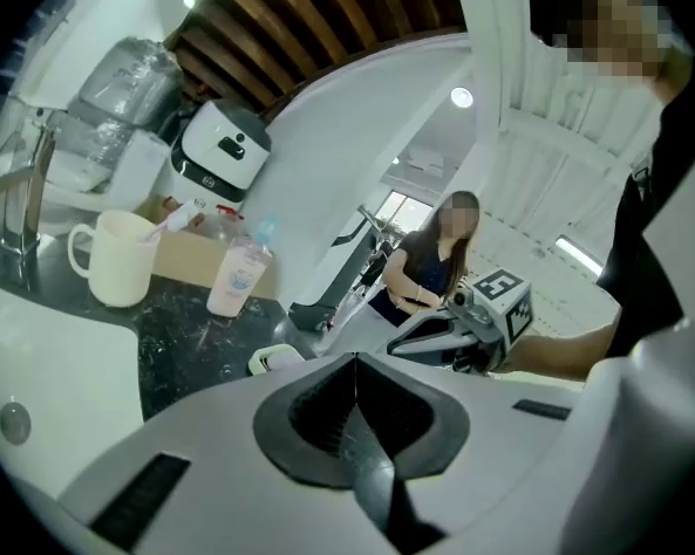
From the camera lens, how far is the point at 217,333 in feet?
0.76

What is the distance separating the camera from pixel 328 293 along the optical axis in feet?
4.43

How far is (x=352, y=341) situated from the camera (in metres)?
0.85

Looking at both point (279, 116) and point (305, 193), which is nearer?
point (305, 193)

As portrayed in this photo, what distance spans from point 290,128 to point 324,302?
1.51 metres

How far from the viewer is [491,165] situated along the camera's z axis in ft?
3.81

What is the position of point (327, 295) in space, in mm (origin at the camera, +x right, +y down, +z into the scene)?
(-154, 141, 1357)

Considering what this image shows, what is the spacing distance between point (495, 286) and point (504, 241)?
12.326ft

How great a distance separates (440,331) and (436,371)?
179mm

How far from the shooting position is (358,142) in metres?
0.73

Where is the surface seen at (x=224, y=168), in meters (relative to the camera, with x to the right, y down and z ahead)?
(-0.712, -0.618, 0.789)

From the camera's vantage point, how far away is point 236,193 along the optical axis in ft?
3.12

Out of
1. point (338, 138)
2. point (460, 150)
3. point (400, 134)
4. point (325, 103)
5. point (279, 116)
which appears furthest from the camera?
point (460, 150)

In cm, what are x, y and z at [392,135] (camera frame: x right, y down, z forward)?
(19.9, -63.8, 64.0)

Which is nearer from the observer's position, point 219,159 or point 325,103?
point 219,159

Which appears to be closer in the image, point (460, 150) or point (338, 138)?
point (338, 138)

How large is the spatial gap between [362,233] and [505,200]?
2.29 metres

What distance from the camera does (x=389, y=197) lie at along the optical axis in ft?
21.90

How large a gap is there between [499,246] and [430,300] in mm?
3539

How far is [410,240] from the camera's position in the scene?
0.79 m

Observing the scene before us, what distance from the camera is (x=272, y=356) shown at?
0.25 meters

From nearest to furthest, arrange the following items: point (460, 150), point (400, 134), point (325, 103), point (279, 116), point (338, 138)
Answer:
1. point (400, 134)
2. point (338, 138)
3. point (325, 103)
4. point (279, 116)
5. point (460, 150)

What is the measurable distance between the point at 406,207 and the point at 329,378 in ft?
23.55
